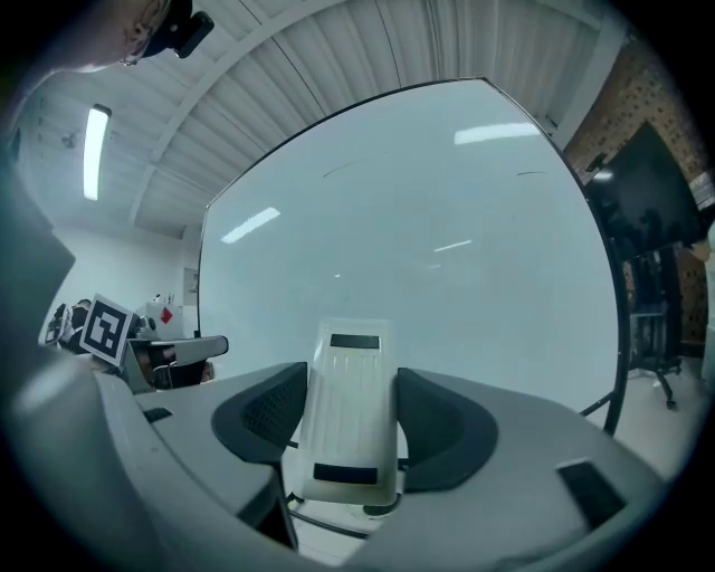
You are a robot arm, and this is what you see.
what is distance of the spot at pixel (379,198) to the camera
Give it in mm. No need to be exact. Just the number. Answer: 293
How far does the spot at pixel (442,331) lie from the point of view of this shot, in mm? No need to be exact. Just the number. Answer: 234
Is the spot at pixel (404,374) located more distant from the camera compared to the spot at pixel (257,235)? Yes or no? Answer: No
camera to the spot at pixel (285,350) distance pls
Give it in mm. No need to be exact. Just the number. Answer: 333
From this vantage point, how far off is the spot at pixel (269,143), in mm? No need to be exact. Just the number. Answer: 1223
How far are the spot at pixel (404,374) and the spot at pixel (379,198) from each other, in mm? No need to be exact. Just the number. Answer: 299
How much distance separates the camera from the spot at pixel (227,194), in mm? No need to be exact. Just the number. Answer: 519
